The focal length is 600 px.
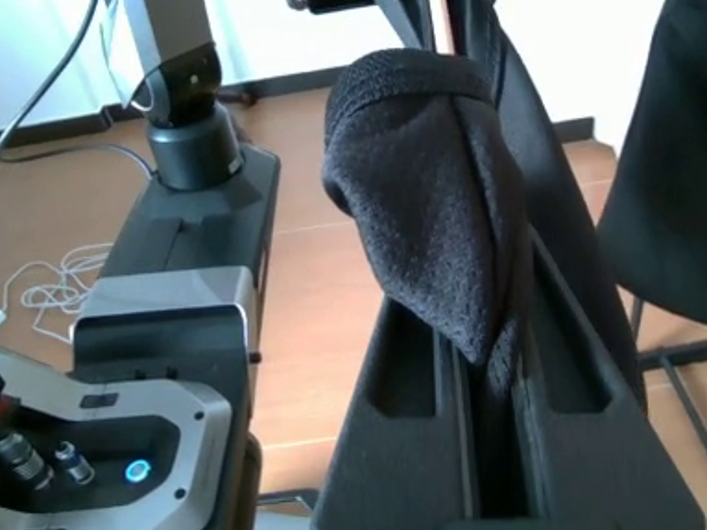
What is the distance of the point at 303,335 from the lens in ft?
5.143

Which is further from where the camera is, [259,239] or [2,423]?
[259,239]

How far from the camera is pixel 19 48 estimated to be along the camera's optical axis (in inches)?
98.20

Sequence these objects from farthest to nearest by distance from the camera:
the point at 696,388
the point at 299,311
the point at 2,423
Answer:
the point at 299,311 > the point at 696,388 > the point at 2,423

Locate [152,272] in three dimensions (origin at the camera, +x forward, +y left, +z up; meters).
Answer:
(0.559, 0.179, -0.006)

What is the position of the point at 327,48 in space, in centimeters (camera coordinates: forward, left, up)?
(255.3, 10.1, 93.1)

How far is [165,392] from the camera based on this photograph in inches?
18.40

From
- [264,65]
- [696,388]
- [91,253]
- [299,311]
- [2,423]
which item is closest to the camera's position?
[2,423]

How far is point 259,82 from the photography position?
2.669 meters

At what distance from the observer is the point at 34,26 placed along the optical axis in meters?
2.431

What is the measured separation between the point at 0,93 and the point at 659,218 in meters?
2.793

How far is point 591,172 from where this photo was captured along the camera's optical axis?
1.908 meters

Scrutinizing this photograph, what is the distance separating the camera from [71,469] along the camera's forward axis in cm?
43.1

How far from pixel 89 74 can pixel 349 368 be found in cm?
182.8

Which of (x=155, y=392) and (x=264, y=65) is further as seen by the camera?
(x=264, y=65)

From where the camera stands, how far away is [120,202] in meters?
2.237

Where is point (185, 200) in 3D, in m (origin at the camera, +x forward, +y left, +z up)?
(0.624, 0.167, 0.066)

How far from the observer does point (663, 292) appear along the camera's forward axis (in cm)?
61.5

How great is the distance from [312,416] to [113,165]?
1.585 m

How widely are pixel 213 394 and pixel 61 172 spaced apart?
2367 mm

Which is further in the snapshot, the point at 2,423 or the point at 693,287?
the point at 693,287

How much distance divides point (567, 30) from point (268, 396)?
1.429 meters

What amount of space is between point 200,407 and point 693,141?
0.472 meters
